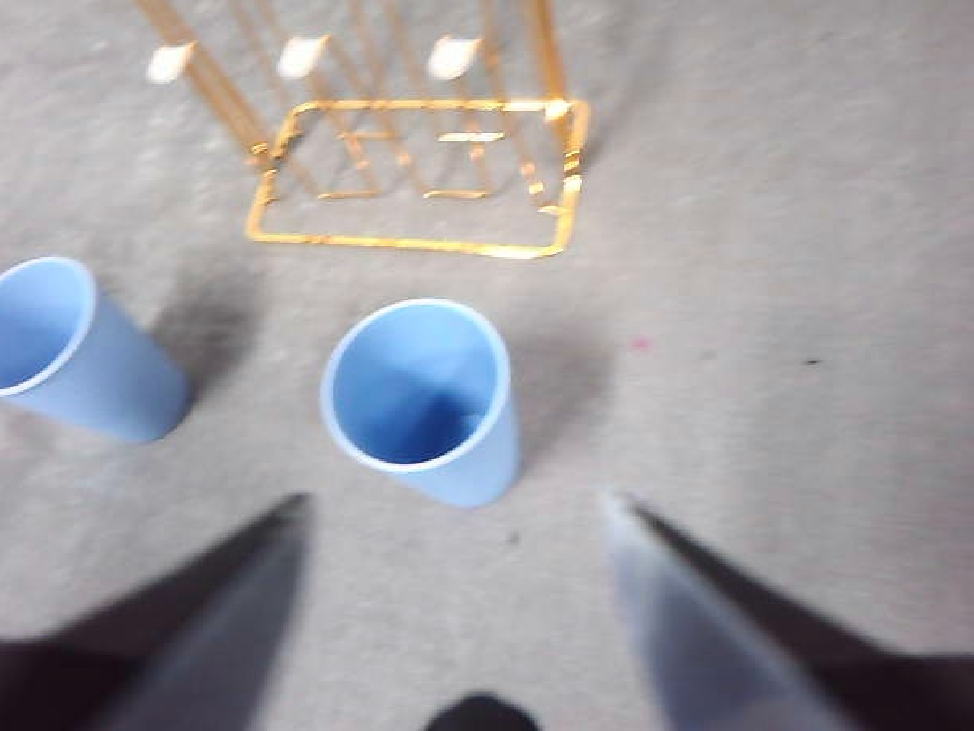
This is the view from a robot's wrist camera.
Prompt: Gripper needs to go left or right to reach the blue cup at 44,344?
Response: left

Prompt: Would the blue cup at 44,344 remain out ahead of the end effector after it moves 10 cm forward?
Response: yes

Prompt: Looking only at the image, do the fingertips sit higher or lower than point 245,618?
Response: higher

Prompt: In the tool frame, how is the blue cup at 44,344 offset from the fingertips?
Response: left 25.2 cm, down 6.9 cm and forward 29.1 cm

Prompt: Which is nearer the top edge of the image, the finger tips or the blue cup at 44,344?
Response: the blue cup at 44,344

